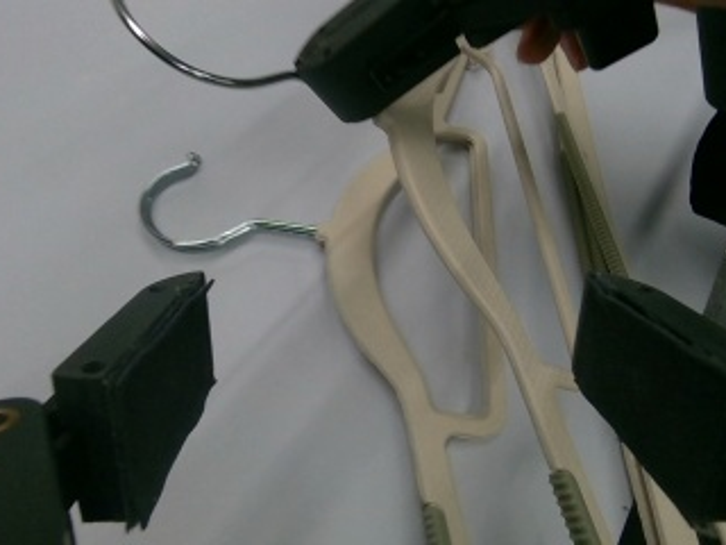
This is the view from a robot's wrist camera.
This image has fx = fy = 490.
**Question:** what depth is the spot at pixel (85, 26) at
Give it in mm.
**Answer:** 273 mm

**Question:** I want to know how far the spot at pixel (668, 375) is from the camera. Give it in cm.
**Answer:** 7.6 cm

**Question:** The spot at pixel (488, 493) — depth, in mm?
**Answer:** 166 mm

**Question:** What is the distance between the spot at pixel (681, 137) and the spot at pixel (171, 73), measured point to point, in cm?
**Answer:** 28.5 cm

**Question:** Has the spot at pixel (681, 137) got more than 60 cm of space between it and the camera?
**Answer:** no

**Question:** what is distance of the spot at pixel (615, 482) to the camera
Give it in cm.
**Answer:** 17.3 cm

